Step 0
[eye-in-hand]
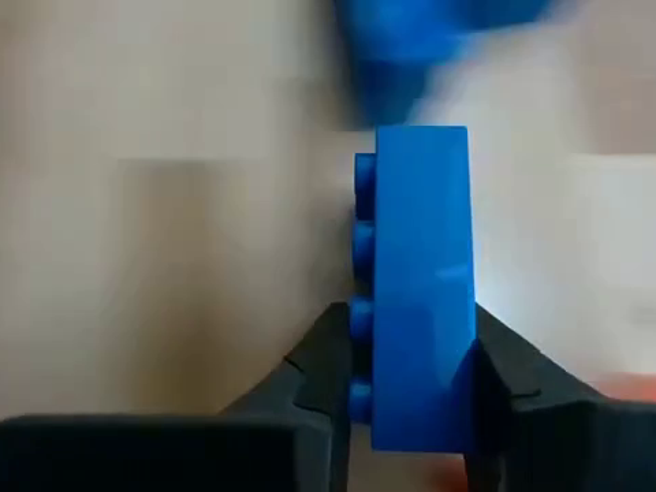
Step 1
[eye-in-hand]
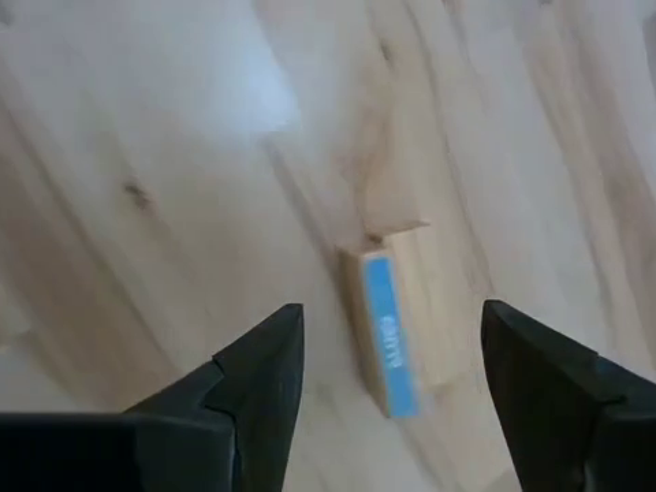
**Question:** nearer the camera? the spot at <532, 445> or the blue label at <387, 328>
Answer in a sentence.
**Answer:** Pretty sure it's the spot at <532, 445>.

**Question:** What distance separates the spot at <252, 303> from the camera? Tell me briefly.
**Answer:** Somewhere near 19.2 cm.

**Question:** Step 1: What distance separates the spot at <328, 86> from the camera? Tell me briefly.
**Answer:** Around 18.6 cm.

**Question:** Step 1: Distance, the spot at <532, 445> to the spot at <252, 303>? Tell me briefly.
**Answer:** Roughly 13.5 cm.

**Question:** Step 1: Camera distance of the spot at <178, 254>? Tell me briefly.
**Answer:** Roughly 18.2 cm.

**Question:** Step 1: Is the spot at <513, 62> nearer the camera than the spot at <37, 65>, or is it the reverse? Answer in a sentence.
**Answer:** That would be the spot at <37, 65>.

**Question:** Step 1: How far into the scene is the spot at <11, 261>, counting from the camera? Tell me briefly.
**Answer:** Roughly 16.9 cm.

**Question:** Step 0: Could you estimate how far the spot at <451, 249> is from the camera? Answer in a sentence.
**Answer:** It's 8.8 cm away.

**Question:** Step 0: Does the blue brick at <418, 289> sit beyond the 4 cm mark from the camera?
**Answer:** yes

